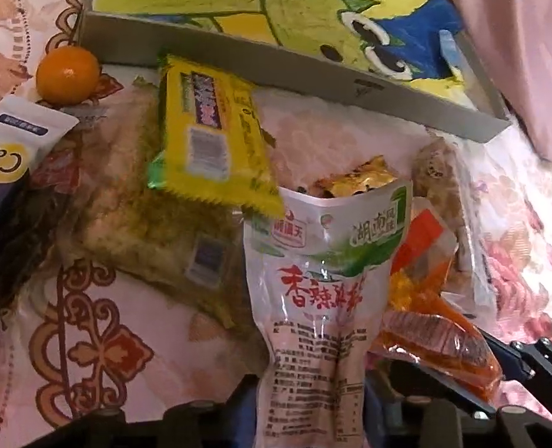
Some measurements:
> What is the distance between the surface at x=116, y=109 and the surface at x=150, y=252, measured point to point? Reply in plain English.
Roughly 0.080 metres in a straight line.
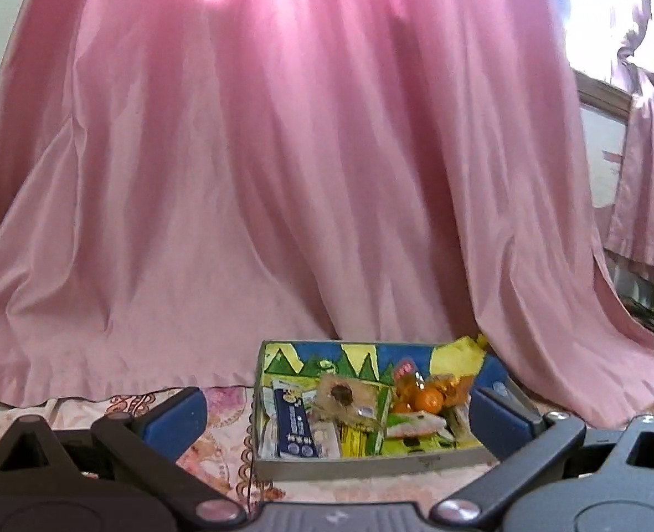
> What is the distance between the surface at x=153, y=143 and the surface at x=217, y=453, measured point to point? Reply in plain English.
Roughly 0.451 metres in a straight line.
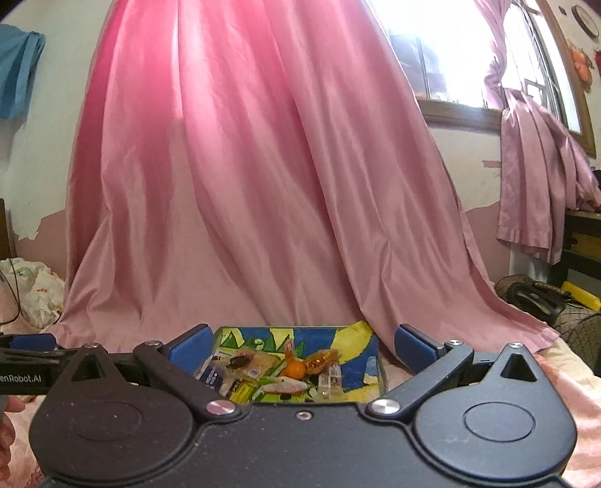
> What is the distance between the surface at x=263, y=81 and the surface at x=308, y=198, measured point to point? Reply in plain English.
Roughly 0.319 metres in a straight line.
